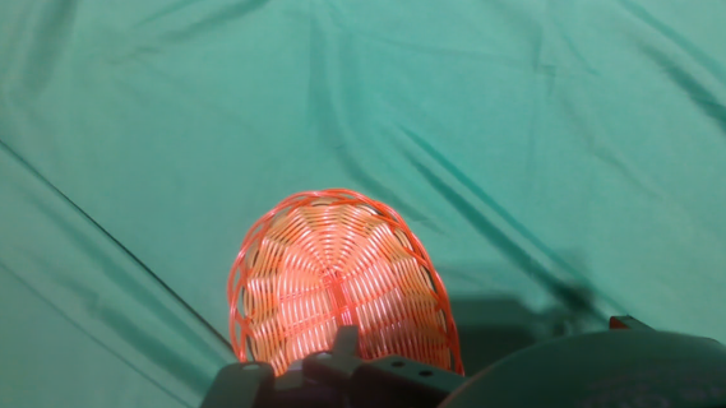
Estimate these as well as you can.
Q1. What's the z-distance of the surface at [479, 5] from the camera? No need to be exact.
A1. About 16 inches

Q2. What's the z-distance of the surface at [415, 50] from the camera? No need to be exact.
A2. About 17 inches

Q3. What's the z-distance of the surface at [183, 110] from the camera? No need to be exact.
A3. About 17 inches

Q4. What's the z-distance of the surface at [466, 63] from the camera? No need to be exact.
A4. About 17 inches

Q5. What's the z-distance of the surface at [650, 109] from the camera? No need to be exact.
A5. About 16 inches

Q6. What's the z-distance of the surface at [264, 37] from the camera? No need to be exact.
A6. About 17 inches

